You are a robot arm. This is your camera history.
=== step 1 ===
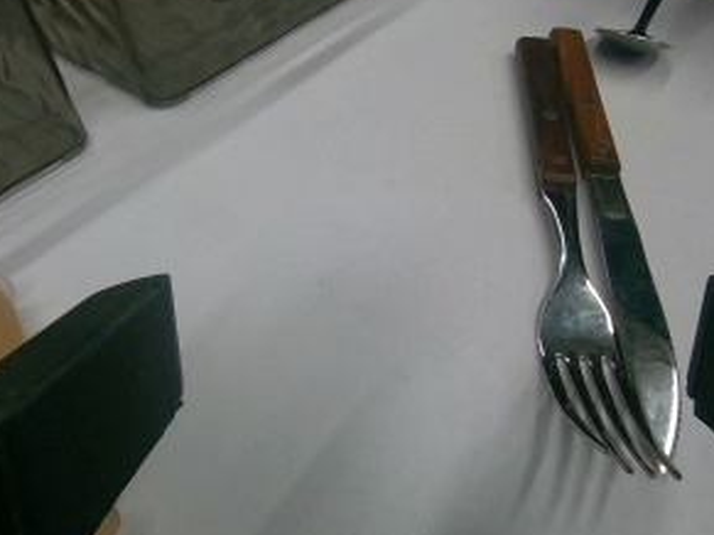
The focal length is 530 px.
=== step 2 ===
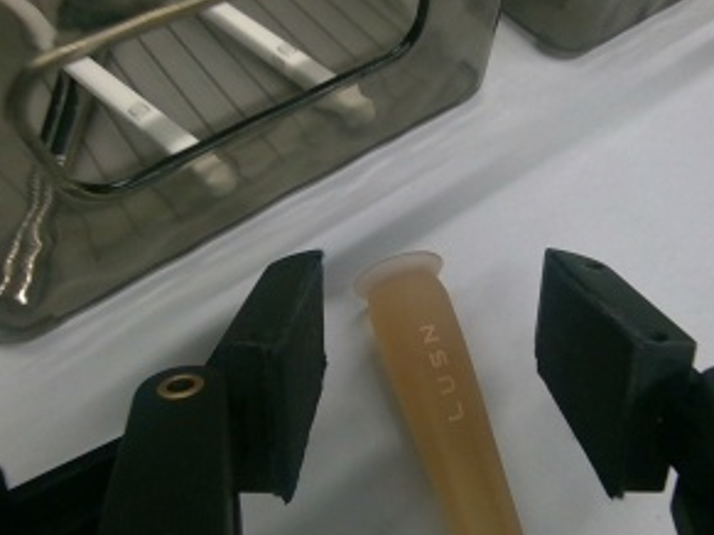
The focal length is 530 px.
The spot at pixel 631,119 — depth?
6.3 inches
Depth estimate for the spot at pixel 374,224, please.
5.7 inches
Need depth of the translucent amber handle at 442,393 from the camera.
3.7 inches
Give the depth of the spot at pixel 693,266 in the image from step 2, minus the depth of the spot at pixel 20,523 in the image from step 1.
3.1 inches
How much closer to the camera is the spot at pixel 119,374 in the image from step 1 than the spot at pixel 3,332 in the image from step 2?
2.0 inches
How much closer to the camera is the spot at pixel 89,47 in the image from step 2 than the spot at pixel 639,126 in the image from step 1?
5.3 inches
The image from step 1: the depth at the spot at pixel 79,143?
7.9 inches
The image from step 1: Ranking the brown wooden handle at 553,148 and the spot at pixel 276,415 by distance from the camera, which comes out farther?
the brown wooden handle at 553,148
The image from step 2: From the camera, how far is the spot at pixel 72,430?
4.7 inches
